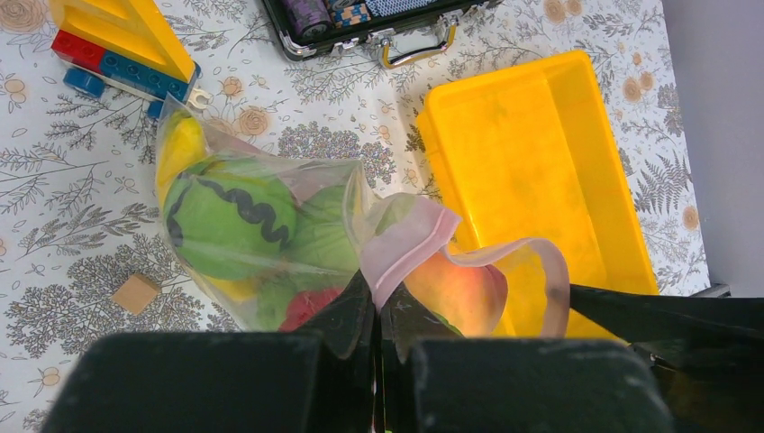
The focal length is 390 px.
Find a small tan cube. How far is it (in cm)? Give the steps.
Location: (134, 293)
Endpoints: (124, 283), (148, 304)
Size in the image = √((148 − 124)² + (304 − 283)²) = 32 px
Actual size ≈ 2.7 cm
Distance = focal length × actual size / size in the image = 390 × 2.7 / 32 = 32.9 cm
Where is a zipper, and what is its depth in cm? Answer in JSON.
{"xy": [409, 243], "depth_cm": 12.2}
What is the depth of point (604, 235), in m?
0.542
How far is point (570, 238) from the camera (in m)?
0.538
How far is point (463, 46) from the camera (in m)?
0.489
